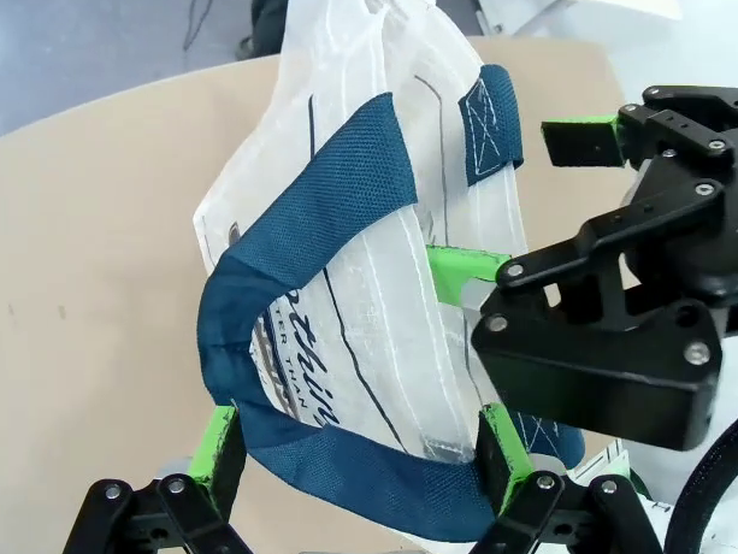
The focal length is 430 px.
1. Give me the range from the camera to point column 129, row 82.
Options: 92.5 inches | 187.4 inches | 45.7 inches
45.7 inches
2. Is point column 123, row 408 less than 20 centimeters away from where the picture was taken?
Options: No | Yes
No
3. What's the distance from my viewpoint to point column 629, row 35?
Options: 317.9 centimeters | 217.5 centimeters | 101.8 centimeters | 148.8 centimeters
101.8 centimeters
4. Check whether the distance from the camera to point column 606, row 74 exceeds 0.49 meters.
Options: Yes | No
Yes
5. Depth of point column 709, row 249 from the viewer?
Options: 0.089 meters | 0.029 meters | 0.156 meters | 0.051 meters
0.089 meters
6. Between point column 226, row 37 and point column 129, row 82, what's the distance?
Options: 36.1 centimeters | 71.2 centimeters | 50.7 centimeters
36.1 centimeters
